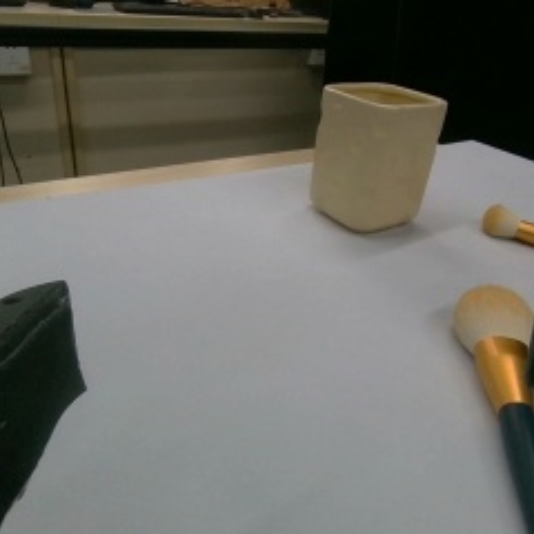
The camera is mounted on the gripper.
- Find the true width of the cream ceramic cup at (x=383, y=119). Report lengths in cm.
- approx. 9.6 cm
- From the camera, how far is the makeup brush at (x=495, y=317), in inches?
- approx. 10.6 in
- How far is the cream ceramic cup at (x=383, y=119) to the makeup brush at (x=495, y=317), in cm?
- approx. 16.7 cm
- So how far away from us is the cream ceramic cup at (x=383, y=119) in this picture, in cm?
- approx. 35.6 cm
